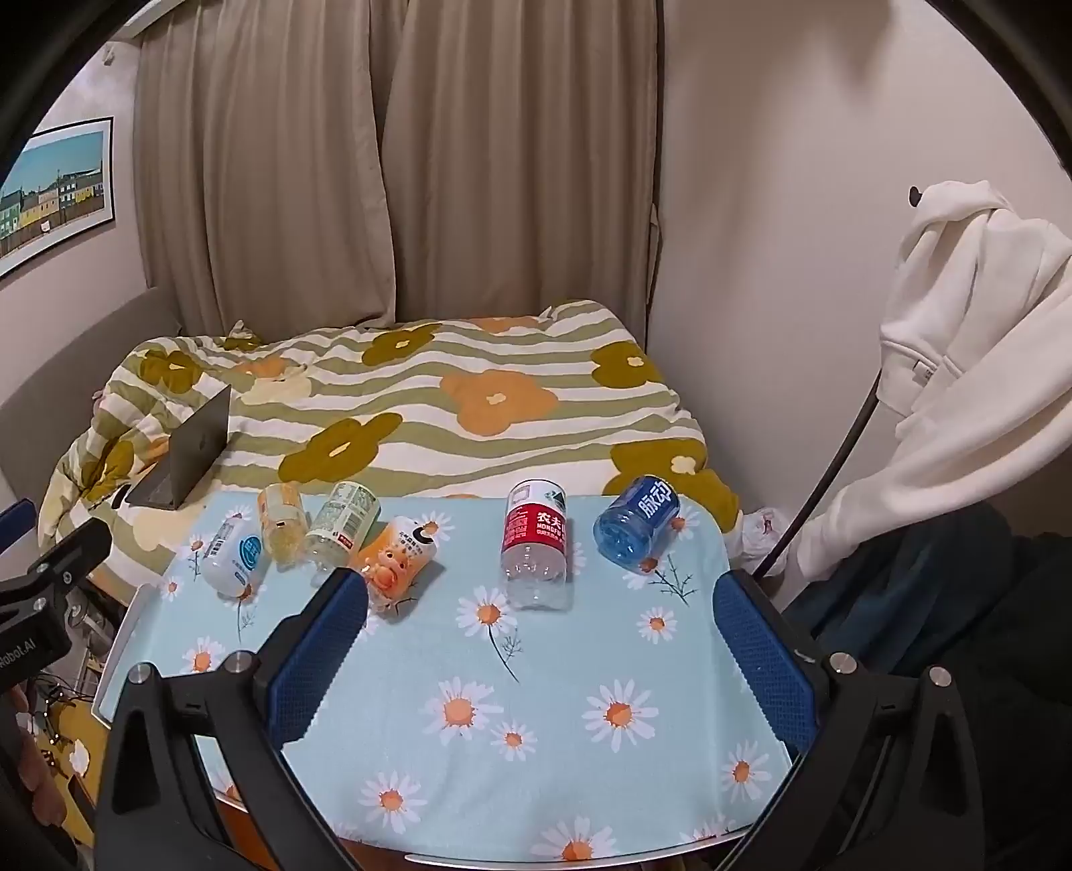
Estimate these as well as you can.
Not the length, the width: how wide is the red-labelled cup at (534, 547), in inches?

2.5 in

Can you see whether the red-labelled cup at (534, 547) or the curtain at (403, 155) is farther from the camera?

The curtain

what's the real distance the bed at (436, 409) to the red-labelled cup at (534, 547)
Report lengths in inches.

25.3 in

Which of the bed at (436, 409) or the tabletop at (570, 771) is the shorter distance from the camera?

The tabletop

